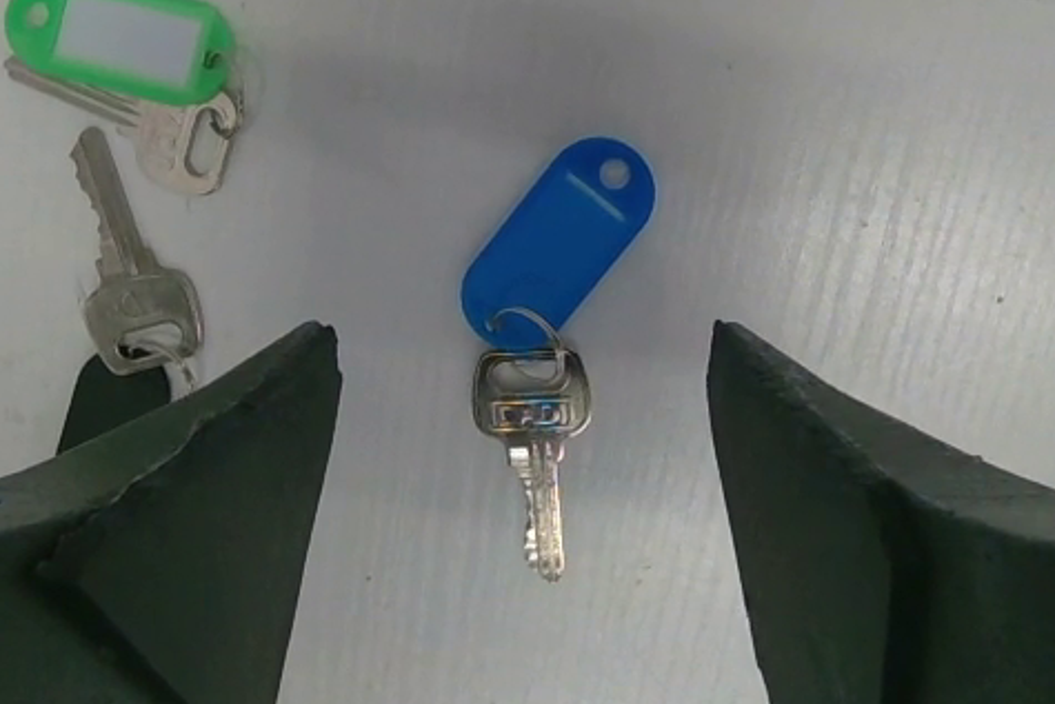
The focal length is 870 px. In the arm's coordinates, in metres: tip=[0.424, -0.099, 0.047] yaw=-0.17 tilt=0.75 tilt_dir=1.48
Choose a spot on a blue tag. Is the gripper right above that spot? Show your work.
Blue tag: pixel (576, 223)
Spot straight below the gripper: (538, 305)
Error right in the image ≈ 0.008 m
Error up in the image ≈ 0.017 m
Image right, in the arm's axes = (cos(yaw), sin(yaw)) = (cos(-0.17), sin(-0.17)) = (0.986, -0.169)
Image up, in the arm's axes = (-sin(yaw), cos(yaw)) = (0.169, 0.986)
Move = error right × image right + error up × image up = 0.008 × (0.986, -0.169) + 0.017 × (0.169, 0.986) = (0.011, 0.015) m
Goal = tip + move = (0.424, -0.099) + (0.011, 0.015) = (0.435, -0.084) m
Length of the move = √(0.011² + 0.015²) = 0.019 m
Lined up (within 0.02 m)? 0.019 < 0.02, so yes
